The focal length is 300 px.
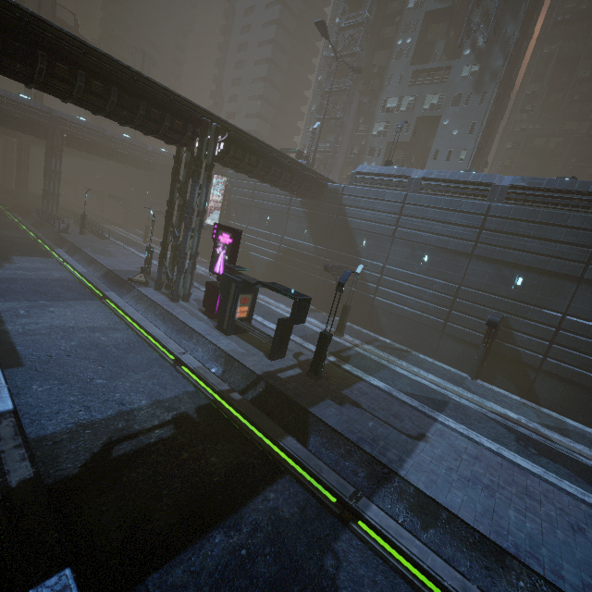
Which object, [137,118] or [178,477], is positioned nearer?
[178,477]

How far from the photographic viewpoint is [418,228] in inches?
918

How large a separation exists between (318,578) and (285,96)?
228ft

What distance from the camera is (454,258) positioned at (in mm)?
21969

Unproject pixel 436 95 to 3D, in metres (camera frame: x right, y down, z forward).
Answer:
(16.87, -24.10, 35.62)

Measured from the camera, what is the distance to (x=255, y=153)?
21.2 meters

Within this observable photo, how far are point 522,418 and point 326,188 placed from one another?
23092 mm

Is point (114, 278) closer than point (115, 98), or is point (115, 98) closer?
point (115, 98)

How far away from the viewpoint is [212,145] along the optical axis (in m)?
19.1

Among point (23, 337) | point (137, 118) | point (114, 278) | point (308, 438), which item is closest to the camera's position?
point (308, 438)

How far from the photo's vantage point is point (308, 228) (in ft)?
99.0

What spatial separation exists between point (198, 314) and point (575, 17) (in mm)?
71880

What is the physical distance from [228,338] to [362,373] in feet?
26.1

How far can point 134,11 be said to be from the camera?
198ft

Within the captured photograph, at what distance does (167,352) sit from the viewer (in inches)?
610

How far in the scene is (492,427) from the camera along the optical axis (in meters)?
14.6

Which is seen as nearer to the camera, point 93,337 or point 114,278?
point 93,337

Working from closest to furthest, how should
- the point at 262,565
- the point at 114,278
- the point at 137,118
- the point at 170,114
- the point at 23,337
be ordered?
the point at 262,565 → the point at 23,337 → the point at 137,118 → the point at 170,114 → the point at 114,278

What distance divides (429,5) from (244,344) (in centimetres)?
4662

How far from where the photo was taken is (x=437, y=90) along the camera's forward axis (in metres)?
35.5

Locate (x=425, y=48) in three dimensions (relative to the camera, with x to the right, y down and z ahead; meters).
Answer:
(16.42, -31.48, 37.66)

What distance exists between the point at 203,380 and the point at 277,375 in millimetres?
3466

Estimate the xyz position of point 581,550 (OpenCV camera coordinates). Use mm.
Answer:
(8353, 7459, 8664)
